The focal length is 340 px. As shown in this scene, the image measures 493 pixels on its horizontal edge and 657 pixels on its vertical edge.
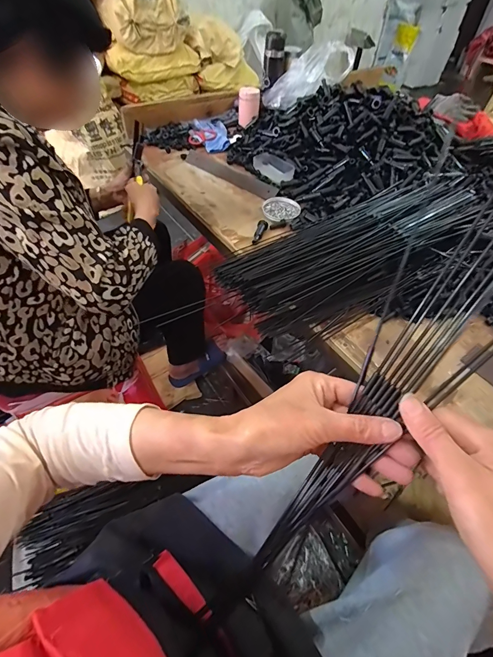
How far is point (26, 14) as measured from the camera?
1.567ft

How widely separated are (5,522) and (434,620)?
1.500 ft

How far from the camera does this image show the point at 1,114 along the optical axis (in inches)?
19.64

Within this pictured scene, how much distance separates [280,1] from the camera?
80.16 inches

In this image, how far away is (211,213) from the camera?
0.818 meters

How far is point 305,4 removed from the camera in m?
2.004

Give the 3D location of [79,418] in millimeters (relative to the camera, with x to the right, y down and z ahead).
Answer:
(-158, 86, 329)

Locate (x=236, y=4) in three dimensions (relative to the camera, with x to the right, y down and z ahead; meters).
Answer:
(-0.062, -1.996, 2.078)

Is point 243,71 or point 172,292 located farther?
point 243,71

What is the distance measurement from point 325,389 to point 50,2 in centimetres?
64.3

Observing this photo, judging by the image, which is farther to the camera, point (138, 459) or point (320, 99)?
point (320, 99)

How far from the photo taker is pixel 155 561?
42.0 centimetres

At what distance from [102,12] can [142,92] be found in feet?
1.101

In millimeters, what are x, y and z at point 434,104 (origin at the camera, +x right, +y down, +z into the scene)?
(647, -769, 1152)

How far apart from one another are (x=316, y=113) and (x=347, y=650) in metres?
1.095

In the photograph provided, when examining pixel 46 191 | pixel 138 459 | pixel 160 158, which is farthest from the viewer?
pixel 160 158

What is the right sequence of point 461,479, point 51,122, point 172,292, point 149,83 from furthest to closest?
point 149,83 > point 172,292 > point 51,122 > point 461,479

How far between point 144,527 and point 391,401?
1.336ft

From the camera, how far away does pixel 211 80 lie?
6.099ft

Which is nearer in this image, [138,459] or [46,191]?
[138,459]

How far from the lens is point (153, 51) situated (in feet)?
5.490

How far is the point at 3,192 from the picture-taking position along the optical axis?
0.486 m

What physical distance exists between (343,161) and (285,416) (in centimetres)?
78.9
